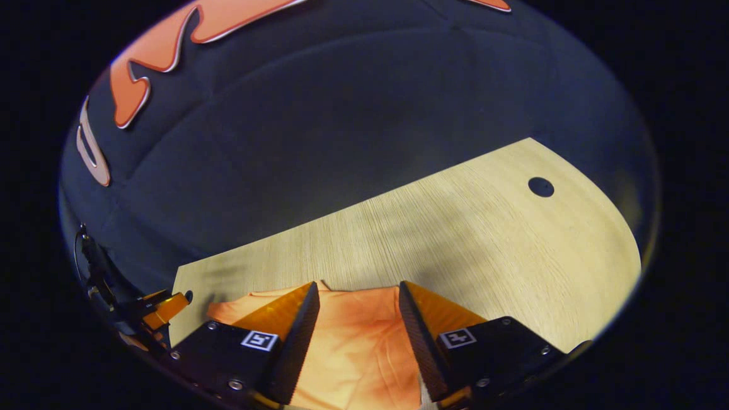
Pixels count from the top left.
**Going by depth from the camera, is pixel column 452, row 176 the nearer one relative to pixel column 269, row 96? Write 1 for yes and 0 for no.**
0

